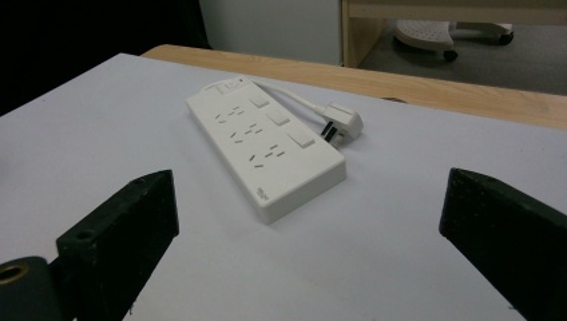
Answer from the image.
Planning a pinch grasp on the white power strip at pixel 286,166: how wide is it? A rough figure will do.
9 centimetres, roughly.
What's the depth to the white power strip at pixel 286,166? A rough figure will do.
Around 25 centimetres.
